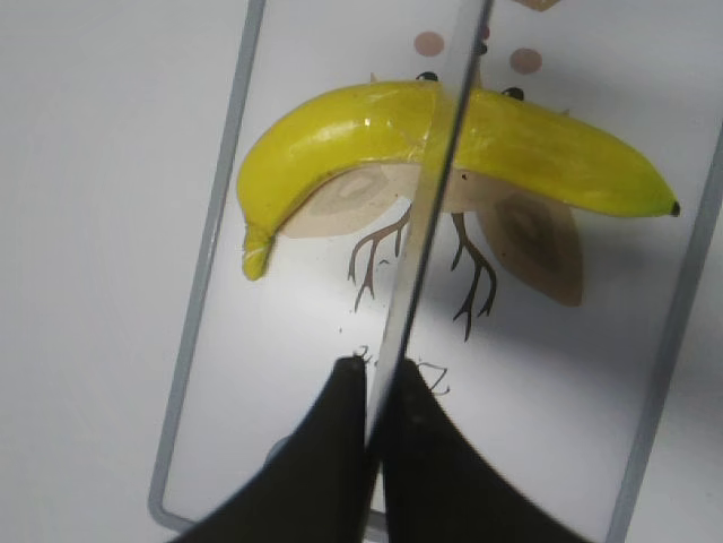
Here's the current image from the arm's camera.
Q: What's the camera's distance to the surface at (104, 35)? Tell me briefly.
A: That's 28.2 cm.
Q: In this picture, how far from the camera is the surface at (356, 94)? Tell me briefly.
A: The depth is 22.3 cm.
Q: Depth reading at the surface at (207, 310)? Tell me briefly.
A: The surface at (207, 310) sits about 28.3 cm away.
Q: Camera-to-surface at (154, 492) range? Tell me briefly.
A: Around 29.8 cm.
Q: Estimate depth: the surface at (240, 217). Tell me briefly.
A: It's 27.4 cm away.
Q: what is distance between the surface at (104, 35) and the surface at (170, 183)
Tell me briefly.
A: About 8.1 cm, straight-line.
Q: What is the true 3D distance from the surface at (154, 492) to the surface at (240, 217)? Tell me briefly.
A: Close to 15.5 cm.
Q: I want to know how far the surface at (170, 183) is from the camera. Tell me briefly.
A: Its depth is about 28.3 cm.
